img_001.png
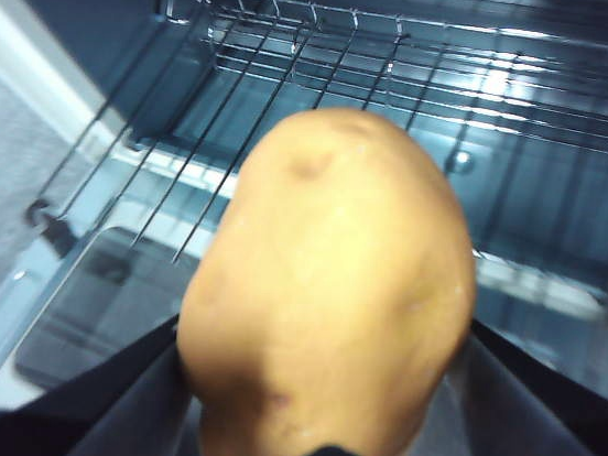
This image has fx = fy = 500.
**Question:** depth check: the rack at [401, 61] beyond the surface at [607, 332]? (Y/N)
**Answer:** Y

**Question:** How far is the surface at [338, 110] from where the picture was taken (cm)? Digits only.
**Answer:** 10.1

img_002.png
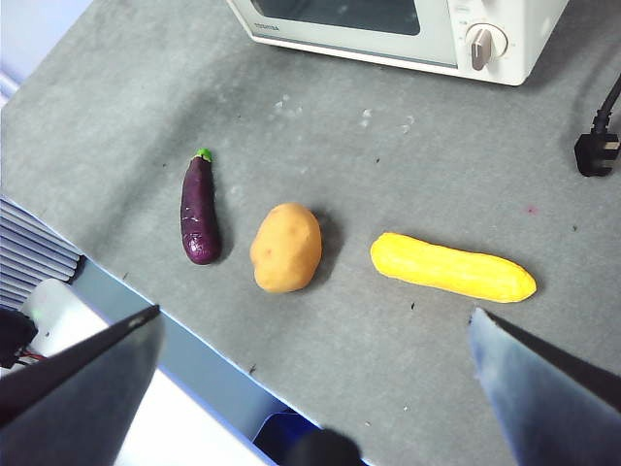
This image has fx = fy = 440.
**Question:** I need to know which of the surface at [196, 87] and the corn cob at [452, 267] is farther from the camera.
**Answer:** surface at [196, 87]

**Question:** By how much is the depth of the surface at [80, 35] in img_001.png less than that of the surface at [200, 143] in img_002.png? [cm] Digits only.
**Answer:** 33.5

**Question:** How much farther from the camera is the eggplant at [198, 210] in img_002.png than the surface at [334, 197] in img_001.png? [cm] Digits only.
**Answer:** 39.8

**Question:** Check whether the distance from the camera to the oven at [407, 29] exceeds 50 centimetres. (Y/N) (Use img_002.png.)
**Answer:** N

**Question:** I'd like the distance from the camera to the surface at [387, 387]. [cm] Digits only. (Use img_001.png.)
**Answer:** 8.4

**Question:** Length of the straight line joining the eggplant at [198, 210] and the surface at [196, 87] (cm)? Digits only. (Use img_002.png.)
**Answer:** 24.4

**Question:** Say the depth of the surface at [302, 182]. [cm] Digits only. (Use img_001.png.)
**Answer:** 8.9

